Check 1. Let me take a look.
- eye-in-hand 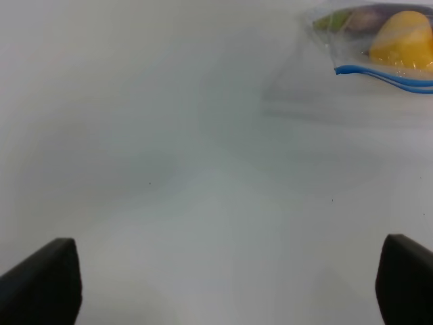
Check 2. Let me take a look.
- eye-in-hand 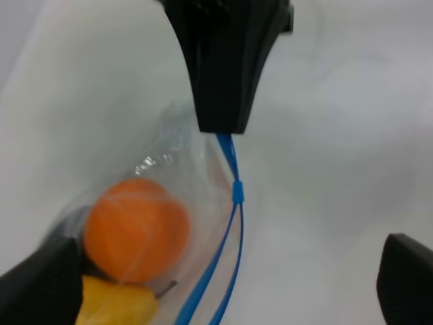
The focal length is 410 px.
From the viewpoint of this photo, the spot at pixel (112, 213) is 30.9 centimeters away.
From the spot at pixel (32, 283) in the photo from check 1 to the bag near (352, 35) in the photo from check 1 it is 54.5 centimeters.
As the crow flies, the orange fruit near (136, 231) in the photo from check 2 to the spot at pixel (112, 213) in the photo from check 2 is 2.3 centimeters.
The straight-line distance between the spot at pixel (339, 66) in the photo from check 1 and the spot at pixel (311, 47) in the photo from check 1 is 5.6 centimeters.
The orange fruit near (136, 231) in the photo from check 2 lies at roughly 30.5 centimeters from the camera.
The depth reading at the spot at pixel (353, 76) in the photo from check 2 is 36.4 centimeters.
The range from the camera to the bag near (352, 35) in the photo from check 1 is 55.2 centimeters.
